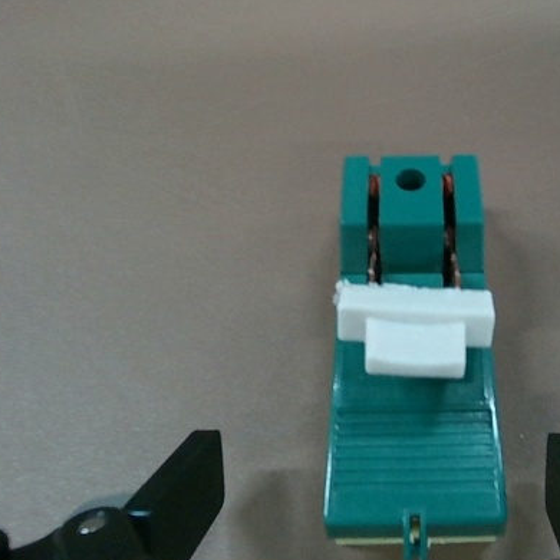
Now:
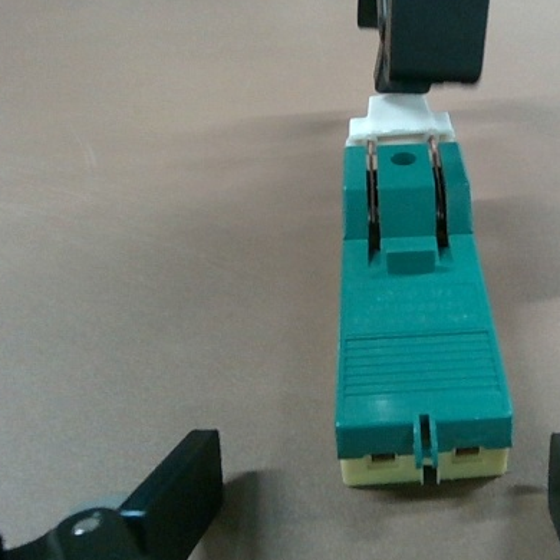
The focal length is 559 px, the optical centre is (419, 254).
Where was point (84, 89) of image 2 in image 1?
[64, 6]
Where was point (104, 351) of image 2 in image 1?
[99, 365]
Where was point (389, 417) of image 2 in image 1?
[379, 513]
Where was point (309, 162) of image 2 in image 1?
[312, 124]
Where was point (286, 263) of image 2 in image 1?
[285, 262]
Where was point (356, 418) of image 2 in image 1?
[344, 513]
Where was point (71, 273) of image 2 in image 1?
[62, 264]
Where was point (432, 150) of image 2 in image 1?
[444, 165]
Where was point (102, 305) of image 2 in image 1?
[95, 307]
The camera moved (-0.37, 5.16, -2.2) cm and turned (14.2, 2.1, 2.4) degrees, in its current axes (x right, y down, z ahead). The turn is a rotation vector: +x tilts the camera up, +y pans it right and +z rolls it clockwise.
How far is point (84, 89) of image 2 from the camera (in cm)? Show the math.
Match in image 1: (64, 6)
Lens distortion: small
Without the rotation = (64, 6) rotated by (-14.2, -2.1, -2.4) degrees = (54, 169)
Shift in y = 169 - 89 = 80 px
Pixels from centre = 169 - 254 = -85 px
Depth = (focal length * move down - pixels from centre * move ahead) / shift = (559 * 5.16 - (-85) * (-2.2)) / 80 = (2884.44 - 187) / 80 = 2697.44 / 80 = 33.7 cm
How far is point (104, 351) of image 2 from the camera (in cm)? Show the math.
Match in image 1: (99, 365)
Lens distortion: small
Without the rotation = (99, 365) rotated by (-14.2, -2.1, -2.4) degrees = (49, 540)
Shift in y = 540 - 351 = 189 px
Pixels from centre = 540 - 254 = 286 px
Depth = (focal length * move down - pixels from centre * move ahead) / shift = (559 * 5.16 - 286 * (-2.2)) / 189 = (2884.44 - (-629.2)) / 189 = 3513.64 / 189 = 18.6 cm
